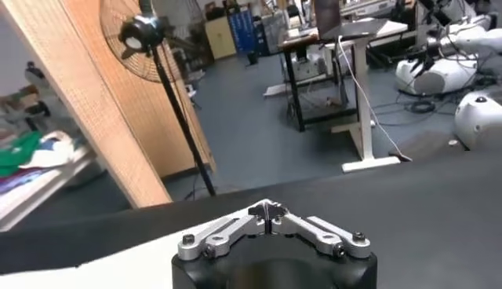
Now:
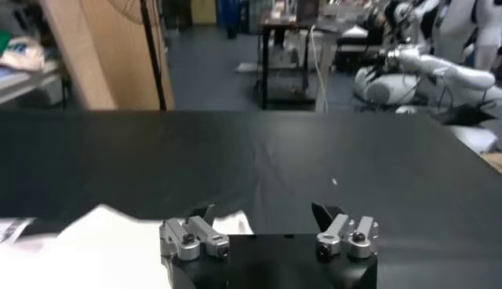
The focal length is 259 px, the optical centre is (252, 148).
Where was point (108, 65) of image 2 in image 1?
[141, 127]
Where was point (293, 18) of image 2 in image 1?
[314, 31]
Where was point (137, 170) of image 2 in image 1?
out of view
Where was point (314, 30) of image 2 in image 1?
[341, 40]
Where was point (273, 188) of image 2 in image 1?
out of view
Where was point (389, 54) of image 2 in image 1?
[442, 42]
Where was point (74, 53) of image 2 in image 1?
[99, 133]
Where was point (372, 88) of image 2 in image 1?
[422, 80]
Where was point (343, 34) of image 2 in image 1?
[377, 34]
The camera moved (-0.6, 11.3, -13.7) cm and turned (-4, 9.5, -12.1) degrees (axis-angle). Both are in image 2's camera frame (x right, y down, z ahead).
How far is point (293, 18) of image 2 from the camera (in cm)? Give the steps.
Same point in image 1: (314, 31)
Lens distortion: small
Corrected for the turn = (314, 31) rotated by (4, -9.5, 12.1) degrees = (296, 24)
Parallax in y = 24 - 18 = 6 px, too small to triangulate
Depth by eye ≈ 194.7 cm
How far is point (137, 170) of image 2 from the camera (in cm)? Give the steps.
Same point in image 1: out of view, so can't triangulate
Depth by eye ≈ 39.4 cm
